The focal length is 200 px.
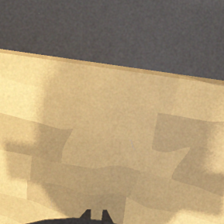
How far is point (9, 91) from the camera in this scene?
0.386 feet

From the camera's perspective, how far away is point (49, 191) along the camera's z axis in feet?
0.410

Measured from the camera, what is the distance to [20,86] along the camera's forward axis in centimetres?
11.5

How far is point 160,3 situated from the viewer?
2.249 ft

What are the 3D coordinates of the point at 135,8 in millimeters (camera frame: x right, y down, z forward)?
(81, -359, 705)

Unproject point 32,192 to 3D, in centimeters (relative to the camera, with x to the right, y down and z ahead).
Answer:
(-5.2, 5.3, 12.8)

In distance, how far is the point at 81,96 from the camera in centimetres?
10.9

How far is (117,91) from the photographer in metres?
0.104

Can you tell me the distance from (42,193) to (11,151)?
0.109 ft

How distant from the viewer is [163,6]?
0.685 metres

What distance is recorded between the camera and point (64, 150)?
11.7 cm

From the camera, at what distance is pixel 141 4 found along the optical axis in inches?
27.52

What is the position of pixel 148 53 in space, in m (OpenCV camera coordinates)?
(0.132, -0.211, 0.722)
